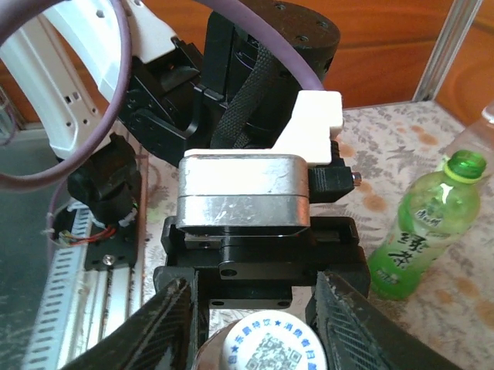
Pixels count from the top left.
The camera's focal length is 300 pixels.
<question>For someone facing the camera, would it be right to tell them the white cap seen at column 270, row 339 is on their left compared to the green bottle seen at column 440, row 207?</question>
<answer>no</answer>
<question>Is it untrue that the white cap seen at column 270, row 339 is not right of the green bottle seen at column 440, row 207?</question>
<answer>no</answer>
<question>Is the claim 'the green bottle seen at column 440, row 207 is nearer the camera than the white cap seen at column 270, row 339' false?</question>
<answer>yes</answer>
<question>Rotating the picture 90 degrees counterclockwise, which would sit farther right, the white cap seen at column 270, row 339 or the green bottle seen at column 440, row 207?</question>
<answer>the white cap</answer>
